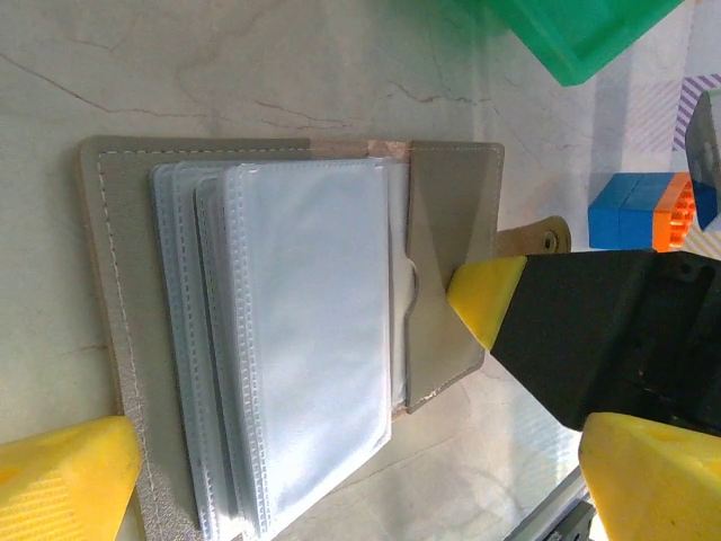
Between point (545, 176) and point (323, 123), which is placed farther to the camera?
point (545, 176)

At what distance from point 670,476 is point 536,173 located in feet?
0.64

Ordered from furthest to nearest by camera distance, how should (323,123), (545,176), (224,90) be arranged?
(545,176) > (323,123) > (224,90)

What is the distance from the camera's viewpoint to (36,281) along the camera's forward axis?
3.32 inches

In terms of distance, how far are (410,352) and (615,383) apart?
69mm

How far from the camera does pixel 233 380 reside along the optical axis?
10.4 cm

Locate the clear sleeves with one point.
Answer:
(304, 338)

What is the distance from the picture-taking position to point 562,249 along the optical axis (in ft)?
0.58

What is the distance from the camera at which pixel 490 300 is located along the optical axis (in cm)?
15.4

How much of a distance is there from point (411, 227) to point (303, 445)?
0.08 meters

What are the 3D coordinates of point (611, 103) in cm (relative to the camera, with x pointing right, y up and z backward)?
(18.2, 12.0, -31.1)

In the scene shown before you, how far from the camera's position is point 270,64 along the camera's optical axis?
4.49 inches

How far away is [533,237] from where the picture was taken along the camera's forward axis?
7.18 inches

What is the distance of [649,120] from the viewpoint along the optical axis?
1.282 ft

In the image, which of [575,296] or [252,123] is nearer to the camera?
[252,123]

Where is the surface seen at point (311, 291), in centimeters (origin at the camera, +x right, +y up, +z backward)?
(-1.1, -0.5, -11.4)

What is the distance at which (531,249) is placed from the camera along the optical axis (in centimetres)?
18.4

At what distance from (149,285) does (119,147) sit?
2.9cm
